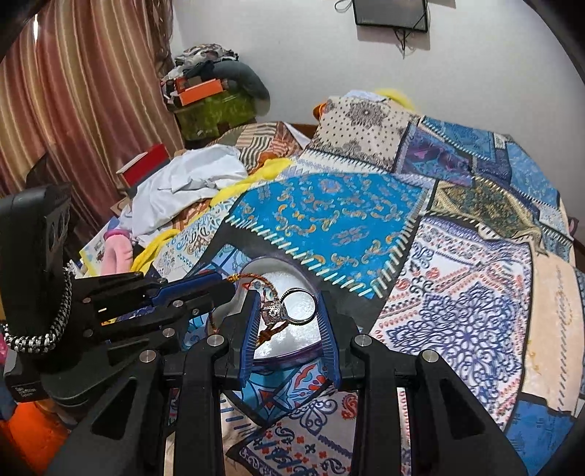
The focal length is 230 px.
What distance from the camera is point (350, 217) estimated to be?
269 mm

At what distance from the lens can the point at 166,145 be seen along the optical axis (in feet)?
4.821

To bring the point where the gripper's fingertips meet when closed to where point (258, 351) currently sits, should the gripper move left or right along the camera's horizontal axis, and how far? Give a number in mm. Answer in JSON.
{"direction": "left", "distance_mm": 21}

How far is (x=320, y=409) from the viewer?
115 mm

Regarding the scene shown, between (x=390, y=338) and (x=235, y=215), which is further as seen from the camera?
(x=235, y=215)

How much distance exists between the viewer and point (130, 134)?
1249mm

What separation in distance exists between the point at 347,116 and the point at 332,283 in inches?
18.17

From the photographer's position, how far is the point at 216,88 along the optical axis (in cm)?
114.7

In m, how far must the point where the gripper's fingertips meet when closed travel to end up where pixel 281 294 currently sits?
0.067

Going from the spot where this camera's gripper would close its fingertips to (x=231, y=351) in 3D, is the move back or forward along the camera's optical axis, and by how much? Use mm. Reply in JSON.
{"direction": "back", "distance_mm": 54}

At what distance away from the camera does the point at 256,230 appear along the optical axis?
264 mm

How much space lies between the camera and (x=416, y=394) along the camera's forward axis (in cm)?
5.4

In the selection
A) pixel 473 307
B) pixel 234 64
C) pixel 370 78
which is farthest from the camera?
pixel 234 64

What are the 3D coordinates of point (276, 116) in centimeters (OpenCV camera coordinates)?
(-6.7, -96.4, 154.8)

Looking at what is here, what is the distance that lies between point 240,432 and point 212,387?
0.381ft

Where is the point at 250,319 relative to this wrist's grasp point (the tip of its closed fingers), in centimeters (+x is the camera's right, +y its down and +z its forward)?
(-1.6, -0.3, -3.5)

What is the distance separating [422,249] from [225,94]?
153.0 centimetres

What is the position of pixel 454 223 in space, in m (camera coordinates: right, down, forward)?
(0.215, -0.024, 0.228)

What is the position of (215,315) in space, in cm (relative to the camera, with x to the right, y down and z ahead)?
(-5.9, 6.2, 17.9)

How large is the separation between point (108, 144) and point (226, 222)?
158.2 centimetres

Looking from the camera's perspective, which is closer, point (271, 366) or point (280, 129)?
point (271, 366)

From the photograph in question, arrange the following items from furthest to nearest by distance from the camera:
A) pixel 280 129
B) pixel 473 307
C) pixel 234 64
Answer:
pixel 234 64 > pixel 280 129 > pixel 473 307

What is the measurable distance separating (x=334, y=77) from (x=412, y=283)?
141.4cm

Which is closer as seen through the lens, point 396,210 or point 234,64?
point 396,210

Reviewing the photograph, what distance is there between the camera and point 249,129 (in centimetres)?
99.5

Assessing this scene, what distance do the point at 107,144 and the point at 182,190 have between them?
1.180 meters

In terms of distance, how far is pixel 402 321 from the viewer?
0.175 m
